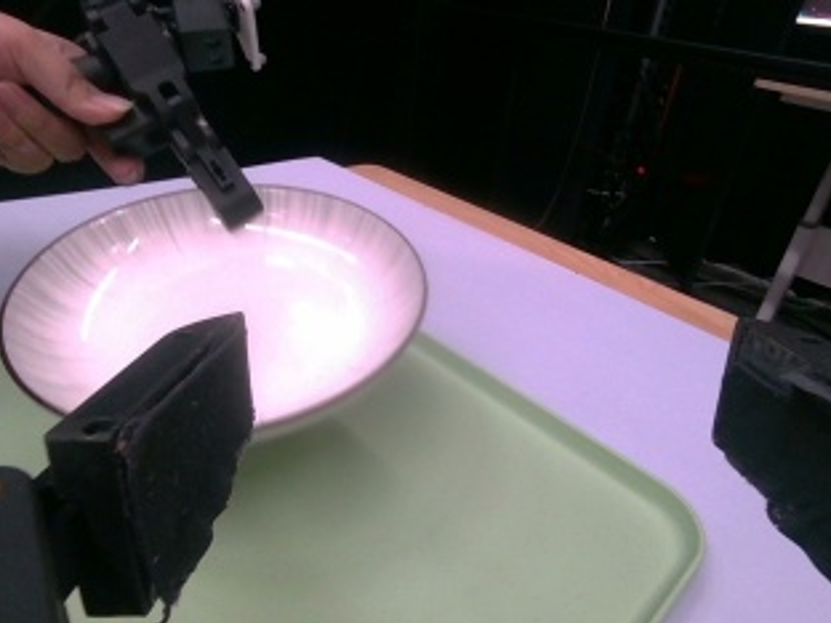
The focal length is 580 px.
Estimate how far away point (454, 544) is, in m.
0.267
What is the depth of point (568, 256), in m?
0.613
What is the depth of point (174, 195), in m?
0.322
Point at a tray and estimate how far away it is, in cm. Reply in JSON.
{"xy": [435, 517], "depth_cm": 27.9}
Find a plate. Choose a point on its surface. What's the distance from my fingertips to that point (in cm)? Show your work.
Where the fingertips would meet: at (471, 352), depth ≈ 11.2 cm
Plate: at (150, 270), depth ≈ 30.9 cm
Forward = object depth − fingertip depth = 30.9 − 11.2 = 19.7 cm
Right of the fingertips ≈ -15.6 cm
Down from the fingertips ≈ -3.3 cm
Total distance = √(forward² + right² + down²) = √(19.7² + (-15.6)² + (-3.3)²) = 25.3 cm
